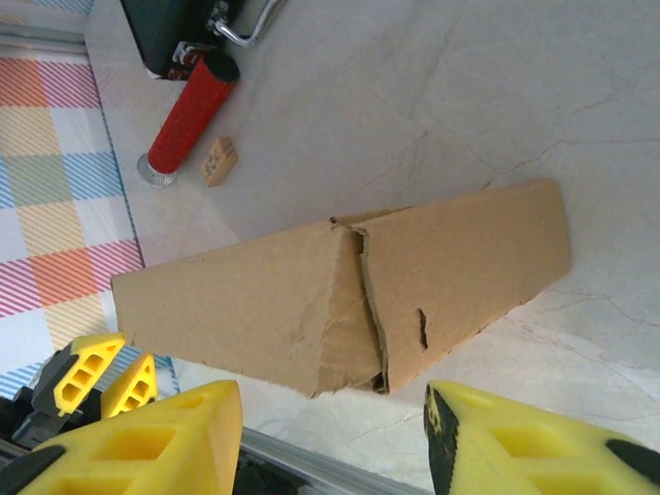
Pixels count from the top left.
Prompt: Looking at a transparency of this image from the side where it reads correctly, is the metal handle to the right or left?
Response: left

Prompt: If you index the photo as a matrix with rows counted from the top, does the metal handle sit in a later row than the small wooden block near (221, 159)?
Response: no

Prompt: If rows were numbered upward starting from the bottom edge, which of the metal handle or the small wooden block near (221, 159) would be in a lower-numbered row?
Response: the small wooden block

